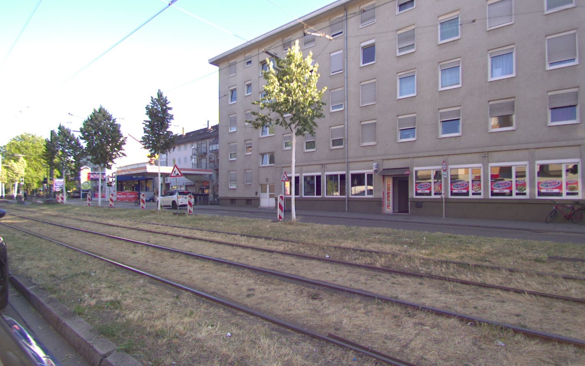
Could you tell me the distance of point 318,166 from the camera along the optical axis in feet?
80.5

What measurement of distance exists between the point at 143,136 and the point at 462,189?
18.8 metres

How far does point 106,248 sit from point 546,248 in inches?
414

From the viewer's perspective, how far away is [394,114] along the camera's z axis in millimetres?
20772

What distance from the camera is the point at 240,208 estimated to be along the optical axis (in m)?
29.3

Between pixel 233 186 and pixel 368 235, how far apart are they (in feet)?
75.5

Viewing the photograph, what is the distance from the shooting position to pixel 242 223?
14.1 m

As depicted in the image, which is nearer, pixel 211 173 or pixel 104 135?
pixel 104 135

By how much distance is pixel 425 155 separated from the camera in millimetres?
19420

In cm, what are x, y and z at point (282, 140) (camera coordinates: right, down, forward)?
(-87, -344, 2685)

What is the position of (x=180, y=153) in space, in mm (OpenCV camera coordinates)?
(-23404, -6043, 66248)

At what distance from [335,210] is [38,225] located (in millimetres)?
17387

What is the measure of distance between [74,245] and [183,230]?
4047 mm

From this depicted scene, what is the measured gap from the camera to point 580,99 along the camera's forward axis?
15189 millimetres

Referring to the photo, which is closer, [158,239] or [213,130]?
[158,239]

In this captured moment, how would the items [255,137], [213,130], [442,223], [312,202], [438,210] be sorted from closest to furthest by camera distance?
[442,223] < [438,210] < [312,202] < [255,137] < [213,130]

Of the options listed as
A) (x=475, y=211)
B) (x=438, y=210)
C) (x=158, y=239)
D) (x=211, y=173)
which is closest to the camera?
(x=158, y=239)

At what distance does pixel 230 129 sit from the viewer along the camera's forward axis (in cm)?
3154

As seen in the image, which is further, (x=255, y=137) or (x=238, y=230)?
(x=255, y=137)

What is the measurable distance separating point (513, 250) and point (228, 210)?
22.6 meters

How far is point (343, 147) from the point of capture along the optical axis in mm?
23116

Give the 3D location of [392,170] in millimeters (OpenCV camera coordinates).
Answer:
(6458, -788, 20690)

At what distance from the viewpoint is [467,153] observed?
18120 millimetres
